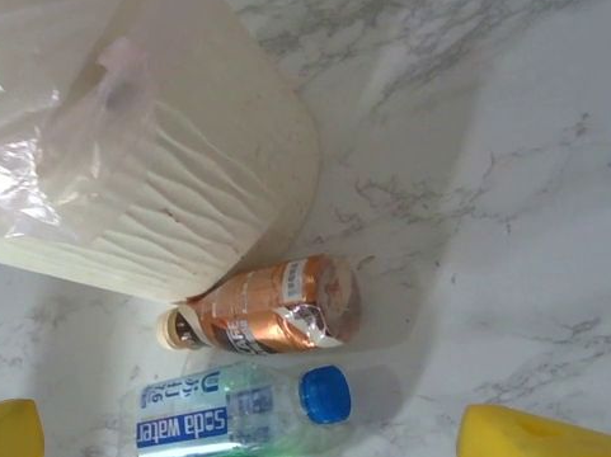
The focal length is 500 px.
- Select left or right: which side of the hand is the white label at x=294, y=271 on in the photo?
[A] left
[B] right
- B
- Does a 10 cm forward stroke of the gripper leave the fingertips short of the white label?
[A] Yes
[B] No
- A
